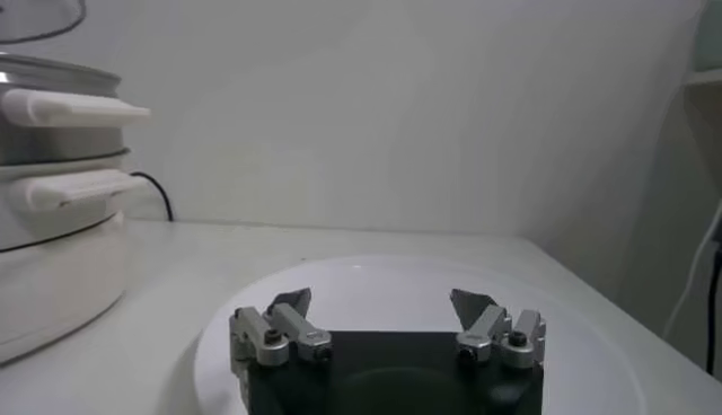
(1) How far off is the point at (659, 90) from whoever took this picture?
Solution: 589 millimetres
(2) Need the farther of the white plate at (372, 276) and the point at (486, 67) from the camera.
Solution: The point at (486, 67)
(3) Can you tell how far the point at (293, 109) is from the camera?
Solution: 602 millimetres
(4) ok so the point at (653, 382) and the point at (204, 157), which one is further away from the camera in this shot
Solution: The point at (204, 157)
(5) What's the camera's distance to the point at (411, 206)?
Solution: 640 millimetres
